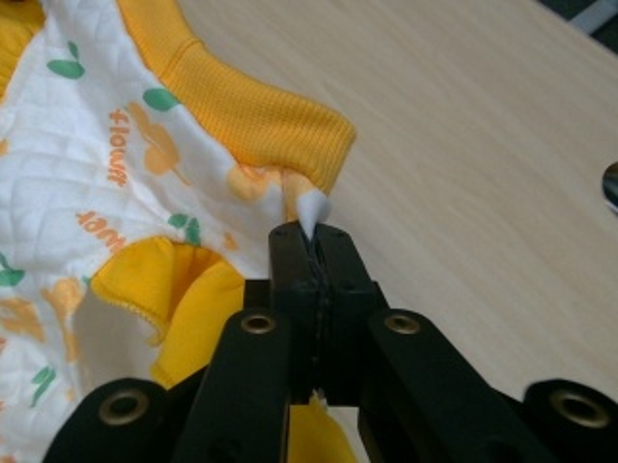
Q: Could you estimate how far the spot at (66, 247) is from the camera? I need it in cm. Round it. Reply in plain English.
A: That's 10 centimetres.
Q: At what distance from the camera does the spot at (526, 197) appear? I need it in cm. Round it. Reply in plain English.
A: Estimated at 24 centimetres.
Q: farther from camera: the spot at (396, 286) than the spot at (147, 168)?
A: yes
Q: Give me the range from the camera to the spot at (522, 263). I need it in cm. Round it. Reply in plain English.
A: Approximately 22 centimetres.
Q: how far is it the spot at (147, 168) to the spot at (263, 172)
I need it in cm. Round it. Reply in plain English.
A: I get 4 centimetres.
